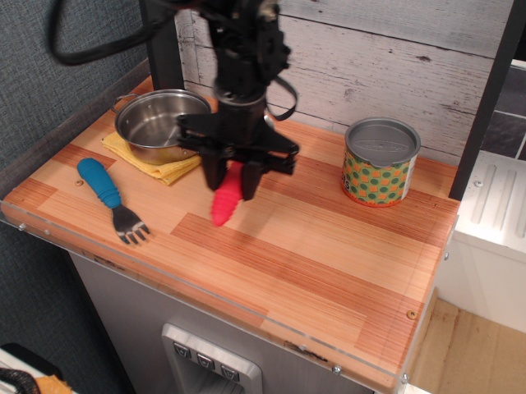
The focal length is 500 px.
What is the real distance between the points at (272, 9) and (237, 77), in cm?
5.7
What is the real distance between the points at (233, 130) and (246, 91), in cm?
4.3
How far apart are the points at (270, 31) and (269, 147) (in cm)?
10.1
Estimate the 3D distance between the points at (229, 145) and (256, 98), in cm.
5.1
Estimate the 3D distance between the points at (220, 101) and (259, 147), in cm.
5.4
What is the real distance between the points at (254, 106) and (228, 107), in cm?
1.8
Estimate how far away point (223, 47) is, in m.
0.341
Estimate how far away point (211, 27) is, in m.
0.334
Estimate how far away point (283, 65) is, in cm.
36.0
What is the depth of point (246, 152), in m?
0.414
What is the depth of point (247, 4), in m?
0.282
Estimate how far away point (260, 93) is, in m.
0.365
